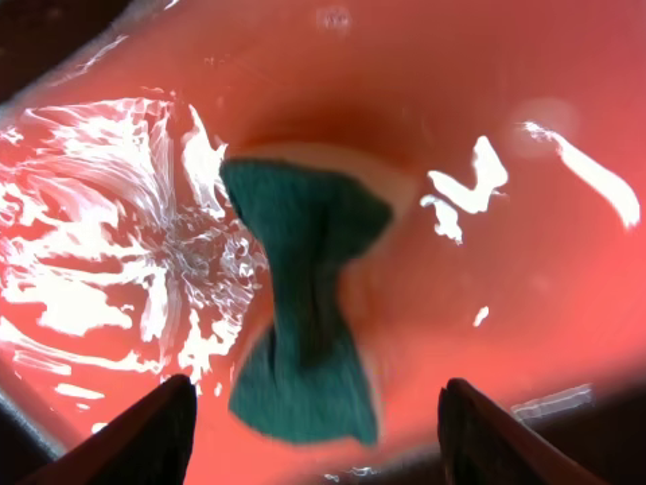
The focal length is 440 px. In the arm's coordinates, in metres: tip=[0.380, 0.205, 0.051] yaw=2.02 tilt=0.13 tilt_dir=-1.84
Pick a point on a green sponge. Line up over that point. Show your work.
Green sponge: pixel (304, 310)
Going straight down, the gripper lands at: (326, 317)
Error right in the image ≈ -0.006 m
Error up in the image ≈ 0.004 m
Image right, in the arm's axes = (cos(yaw), sin(yaw)) = (cos(2.02), sin(2.02)) = (-0.434, 0.901)
Image up, in the arm's axes = (-sin(yaw), cos(yaw)) = (-0.901, -0.434)
Move = error right × image right + error up × image up = -0.006 × (-0.434, 0.901) + 0.004 × (-0.901, -0.434) = (-0.001, -0.007) m
New position = tip + move = (0.380, 0.205) + (-0.001, -0.007) = (0.379, 0.198) m
Distance to move = √((-0.001)² + (-0.007)²) = 0.007 m
Already lined up (within 0.02 m)? 0.007 < 0.02, so yes
